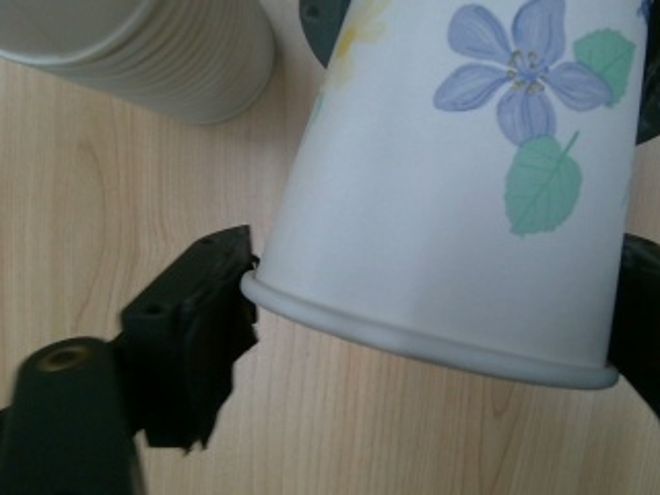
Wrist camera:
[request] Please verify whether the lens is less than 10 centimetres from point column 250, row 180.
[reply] no
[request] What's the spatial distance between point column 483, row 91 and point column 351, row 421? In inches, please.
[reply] 8.1 inches
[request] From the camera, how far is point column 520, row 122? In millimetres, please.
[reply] 61 millimetres
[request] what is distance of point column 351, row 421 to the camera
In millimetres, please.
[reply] 233 millimetres
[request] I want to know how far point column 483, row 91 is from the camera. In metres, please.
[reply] 0.061 metres
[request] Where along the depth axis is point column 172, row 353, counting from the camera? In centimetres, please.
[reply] 6.8 centimetres
